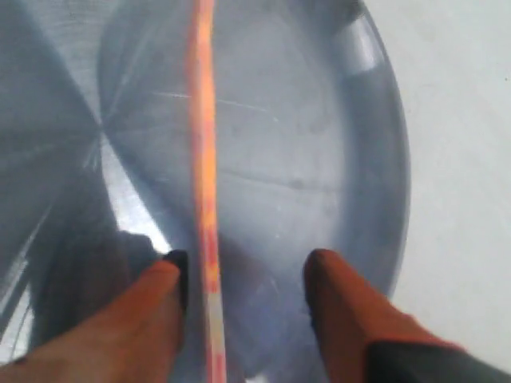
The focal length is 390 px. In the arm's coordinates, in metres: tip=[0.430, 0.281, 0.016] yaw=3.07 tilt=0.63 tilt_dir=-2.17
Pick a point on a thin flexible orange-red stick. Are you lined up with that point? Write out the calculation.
Thin flexible orange-red stick: at (201, 81)
Where the gripper would land, going straight down: (222, 272)
Offset right in the image ≈ -0.010 m
Offset up in the image ≈ 0.075 m
Image right, in the arm's axes = (cos(yaw), sin(yaw)) = (cos(3.07), sin(3.07)) = (-0.997, 0.072)
Image up, in the arm's axes = (-sin(yaw), cos(yaw)) = (-0.072, -0.997)
Move = offset right × image right + offset up × image up = -0.010 × (-0.997, 0.072) + 0.075 × (-0.072, -0.997) = (0.005, -0.075) m
Goal = tip + move = (0.430, 0.281) + (0.005, -0.075) = (0.435, 0.206) m
Distance to move = √(0.005² + (-0.075)²) = 0.075 m
Lined up (within 0.02 m)? 0.075 ≥ 0.02, so no
